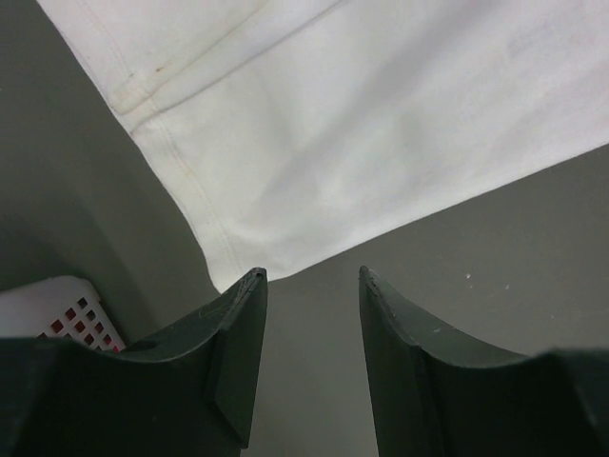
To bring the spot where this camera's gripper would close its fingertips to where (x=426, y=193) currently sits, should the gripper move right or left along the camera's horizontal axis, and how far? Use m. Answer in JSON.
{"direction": "right", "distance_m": 0.059}

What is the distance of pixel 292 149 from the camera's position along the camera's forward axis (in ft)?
0.641

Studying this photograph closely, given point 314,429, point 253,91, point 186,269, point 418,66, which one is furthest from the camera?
point 314,429

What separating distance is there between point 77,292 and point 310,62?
0.212 meters

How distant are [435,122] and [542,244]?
8.3 centimetres

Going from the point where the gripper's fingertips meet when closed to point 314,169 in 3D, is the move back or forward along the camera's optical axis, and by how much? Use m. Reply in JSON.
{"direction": "forward", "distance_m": 0.048}

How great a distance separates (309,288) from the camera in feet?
0.750

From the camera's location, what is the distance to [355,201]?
199mm

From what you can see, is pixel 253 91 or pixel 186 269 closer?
pixel 253 91

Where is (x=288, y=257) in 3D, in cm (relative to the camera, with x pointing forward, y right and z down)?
(22.3, -1.2, 1.7)

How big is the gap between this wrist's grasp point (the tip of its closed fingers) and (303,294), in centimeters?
8.5

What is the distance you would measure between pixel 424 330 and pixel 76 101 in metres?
0.229

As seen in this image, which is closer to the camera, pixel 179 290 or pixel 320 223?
pixel 320 223

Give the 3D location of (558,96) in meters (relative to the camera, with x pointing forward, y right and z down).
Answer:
(0.158, 0.107, -0.057)

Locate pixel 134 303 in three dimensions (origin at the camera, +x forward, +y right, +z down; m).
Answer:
(0.267, -0.126, 0.054)

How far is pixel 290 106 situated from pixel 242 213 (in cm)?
6.8

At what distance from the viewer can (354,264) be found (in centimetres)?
21.5

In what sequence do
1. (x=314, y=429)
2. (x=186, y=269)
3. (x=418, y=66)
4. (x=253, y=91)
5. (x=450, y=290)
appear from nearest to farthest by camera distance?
(x=418, y=66)
(x=253, y=91)
(x=450, y=290)
(x=186, y=269)
(x=314, y=429)

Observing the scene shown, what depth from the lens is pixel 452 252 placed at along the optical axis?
0.652 feet

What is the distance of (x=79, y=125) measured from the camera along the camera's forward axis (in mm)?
219

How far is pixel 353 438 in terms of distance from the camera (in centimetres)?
27.3

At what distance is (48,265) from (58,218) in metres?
0.044

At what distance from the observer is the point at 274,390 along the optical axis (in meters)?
0.271

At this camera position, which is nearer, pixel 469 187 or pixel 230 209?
pixel 469 187

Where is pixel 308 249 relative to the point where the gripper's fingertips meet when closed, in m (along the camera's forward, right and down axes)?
(0.069, -0.001, -0.007)

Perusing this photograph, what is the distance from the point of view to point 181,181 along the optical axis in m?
0.219

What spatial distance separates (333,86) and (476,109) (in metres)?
0.067
